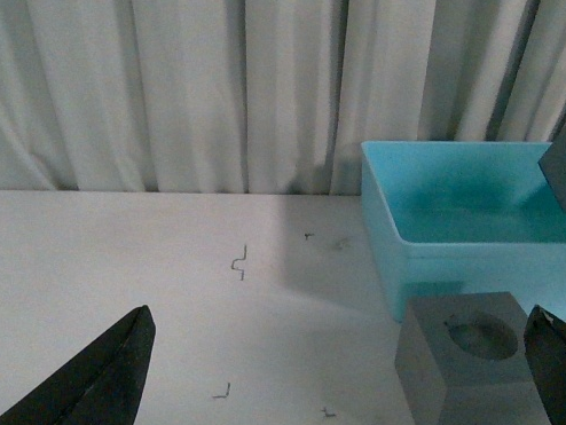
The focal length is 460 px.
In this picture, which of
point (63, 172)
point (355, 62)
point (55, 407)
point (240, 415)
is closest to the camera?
point (55, 407)

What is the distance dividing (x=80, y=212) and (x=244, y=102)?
274 mm

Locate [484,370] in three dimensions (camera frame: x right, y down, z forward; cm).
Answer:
(13.6, 10.7, 30.6)

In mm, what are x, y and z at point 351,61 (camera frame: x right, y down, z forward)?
(82, -182, 551)

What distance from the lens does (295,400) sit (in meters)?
0.383

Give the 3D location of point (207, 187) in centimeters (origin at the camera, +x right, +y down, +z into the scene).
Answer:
(-10.9, -3.7, 66.7)

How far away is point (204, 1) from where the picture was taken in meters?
0.521

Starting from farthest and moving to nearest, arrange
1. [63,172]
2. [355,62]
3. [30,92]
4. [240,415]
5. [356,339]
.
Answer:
[63,172], [30,92], [355,62], [356,339], [240,415]

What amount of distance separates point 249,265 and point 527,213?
0.401 metres

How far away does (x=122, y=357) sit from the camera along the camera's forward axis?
0.275ft

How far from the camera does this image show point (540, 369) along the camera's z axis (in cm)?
9.4

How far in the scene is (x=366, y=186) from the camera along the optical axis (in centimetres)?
57.3

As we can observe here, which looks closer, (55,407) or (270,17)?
(55,407)

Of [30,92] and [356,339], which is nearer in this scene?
[356,339]

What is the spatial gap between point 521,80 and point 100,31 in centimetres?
52.9

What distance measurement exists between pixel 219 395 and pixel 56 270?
0.878 feet

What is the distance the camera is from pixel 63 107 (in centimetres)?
59.5

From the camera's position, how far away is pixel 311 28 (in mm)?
536

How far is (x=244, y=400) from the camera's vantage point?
0.384 m

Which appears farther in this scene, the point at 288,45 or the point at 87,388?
the point at 288,45

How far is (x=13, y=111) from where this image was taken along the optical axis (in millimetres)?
617

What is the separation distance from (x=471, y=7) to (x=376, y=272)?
0.338 m

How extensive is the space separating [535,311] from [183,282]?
17.80 inches
